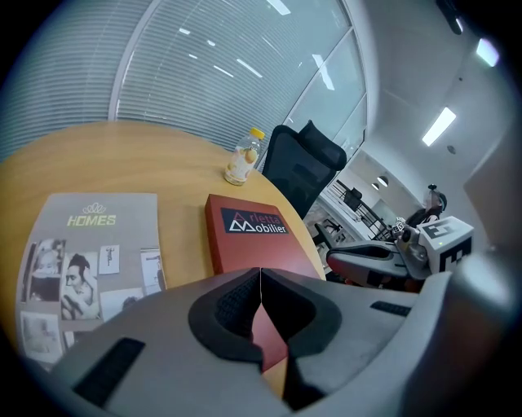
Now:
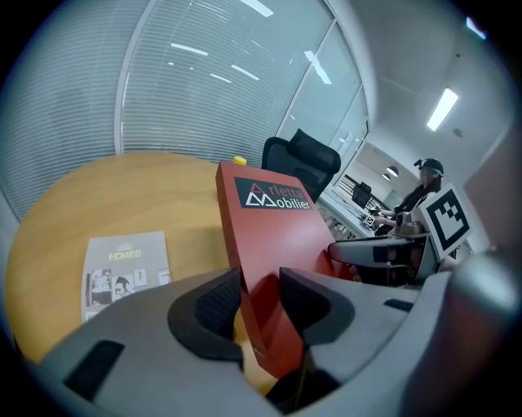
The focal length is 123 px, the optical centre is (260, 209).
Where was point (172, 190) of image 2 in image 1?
[169, 159]
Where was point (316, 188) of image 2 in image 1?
[316, 186]
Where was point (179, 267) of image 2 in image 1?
[173, 250]
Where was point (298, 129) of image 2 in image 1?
[309, 121]
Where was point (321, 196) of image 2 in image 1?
[321, 194]
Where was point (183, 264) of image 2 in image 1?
[180, 246]
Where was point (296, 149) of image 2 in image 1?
[304, 141]
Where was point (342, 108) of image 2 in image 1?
[343, 114]
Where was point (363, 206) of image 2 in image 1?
[354, 210]
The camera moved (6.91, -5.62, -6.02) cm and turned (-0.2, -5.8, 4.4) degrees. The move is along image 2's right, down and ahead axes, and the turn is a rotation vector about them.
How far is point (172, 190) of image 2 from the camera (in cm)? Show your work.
Match in image 1: (169, 159)
Lens distortion: too large to triangulate
Estimated depth: about 37.1 cm
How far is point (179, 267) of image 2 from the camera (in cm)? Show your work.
Match in image 1: (173, 250)
Lens distortion: too large to triangulate
Estimated depth: about 21.2 cm
